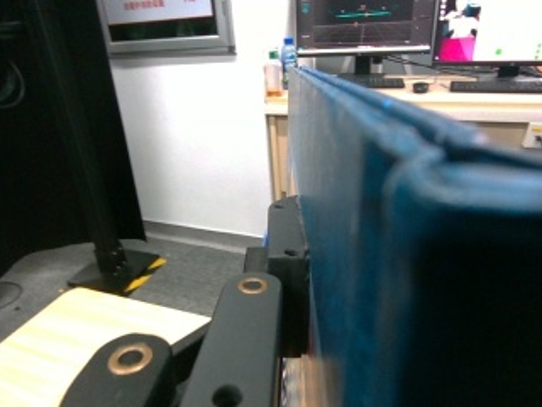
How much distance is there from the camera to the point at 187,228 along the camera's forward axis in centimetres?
193.0

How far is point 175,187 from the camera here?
1844mm

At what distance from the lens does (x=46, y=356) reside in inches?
21.26

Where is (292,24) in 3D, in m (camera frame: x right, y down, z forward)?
(0.090, -0.750, 1.535)

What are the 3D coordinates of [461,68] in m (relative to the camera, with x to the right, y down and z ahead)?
(0.853, -0.602, 1.611)

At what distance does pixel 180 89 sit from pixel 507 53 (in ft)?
4.375

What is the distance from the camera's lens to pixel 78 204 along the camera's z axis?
164.7cm

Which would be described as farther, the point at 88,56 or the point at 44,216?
the point at 44,216

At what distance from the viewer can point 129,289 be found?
1629 mm

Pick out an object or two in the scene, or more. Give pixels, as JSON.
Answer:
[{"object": "blue book", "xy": [432, 255]}]

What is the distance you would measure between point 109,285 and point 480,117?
64.30 inches

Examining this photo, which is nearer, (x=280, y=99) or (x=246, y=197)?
(x=280, y=99)

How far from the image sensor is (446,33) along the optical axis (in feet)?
4.871

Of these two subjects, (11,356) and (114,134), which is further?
(114,134)

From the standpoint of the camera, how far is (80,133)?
4.772ft

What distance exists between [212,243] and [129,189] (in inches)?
19.96

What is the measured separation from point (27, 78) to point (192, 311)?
42.35 inches

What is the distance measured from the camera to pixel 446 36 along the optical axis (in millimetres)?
1491
